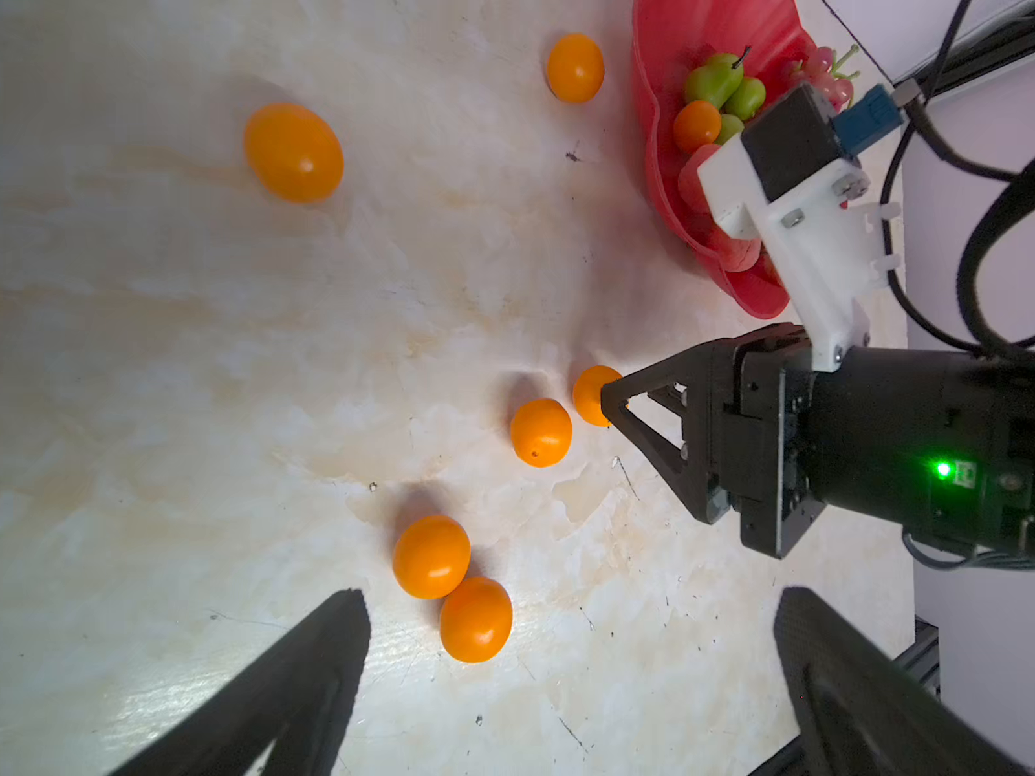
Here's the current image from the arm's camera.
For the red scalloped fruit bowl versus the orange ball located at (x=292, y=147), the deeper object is the red scalloped fruit bowl.
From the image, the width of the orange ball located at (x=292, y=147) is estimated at 31 millimetres.
